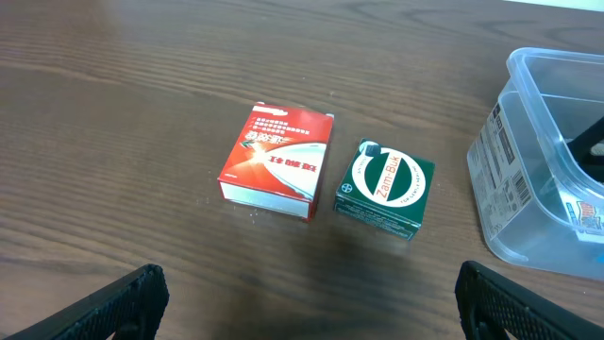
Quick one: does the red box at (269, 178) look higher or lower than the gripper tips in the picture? Higher.
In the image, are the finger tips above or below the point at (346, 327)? Above.
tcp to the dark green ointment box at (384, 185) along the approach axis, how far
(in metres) Approximately 0.128 m.
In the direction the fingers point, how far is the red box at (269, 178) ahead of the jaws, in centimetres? Approximately 12.7 cm.
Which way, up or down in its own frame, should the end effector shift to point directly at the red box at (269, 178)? Down.
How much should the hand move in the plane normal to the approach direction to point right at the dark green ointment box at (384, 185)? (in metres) Right by 0.060 m; down by 0.037 m.
